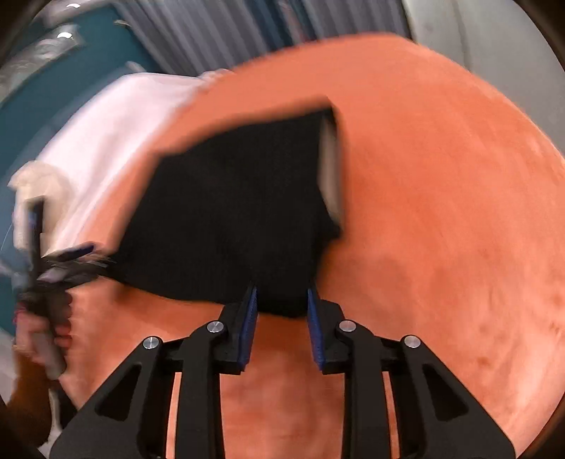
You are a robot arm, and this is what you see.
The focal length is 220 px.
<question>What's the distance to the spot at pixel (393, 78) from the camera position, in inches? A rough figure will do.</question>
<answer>~12 inches</answer>
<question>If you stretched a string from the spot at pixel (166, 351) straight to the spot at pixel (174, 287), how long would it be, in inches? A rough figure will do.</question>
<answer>~5 inches</answer>
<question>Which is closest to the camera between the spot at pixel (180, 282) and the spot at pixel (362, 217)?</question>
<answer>the spot at pixel (362, 217)</answer>
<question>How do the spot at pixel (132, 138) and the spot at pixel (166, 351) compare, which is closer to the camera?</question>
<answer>the spot at pixel (166, 351)</answer>
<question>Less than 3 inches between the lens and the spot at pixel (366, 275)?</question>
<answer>no</answer>
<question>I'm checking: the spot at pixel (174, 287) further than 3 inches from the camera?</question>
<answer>yes</answer>
